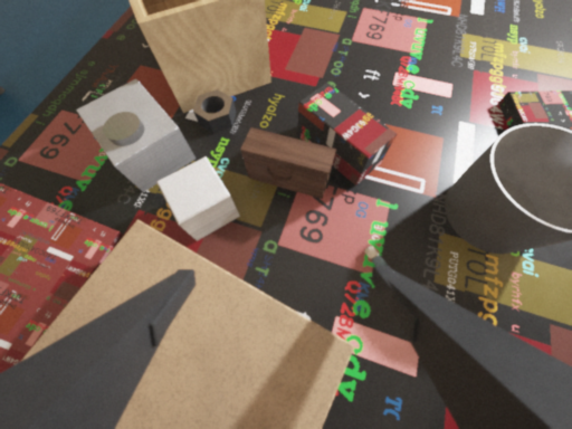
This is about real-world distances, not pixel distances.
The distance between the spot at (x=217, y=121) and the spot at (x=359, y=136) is 12.4 cm.
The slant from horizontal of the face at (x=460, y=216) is 85°.
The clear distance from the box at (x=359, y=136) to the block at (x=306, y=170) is 1.1 cm.
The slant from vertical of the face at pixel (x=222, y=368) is 90°.
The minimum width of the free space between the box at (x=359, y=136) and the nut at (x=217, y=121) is 6.1 cm.
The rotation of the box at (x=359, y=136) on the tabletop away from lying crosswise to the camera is 48°.
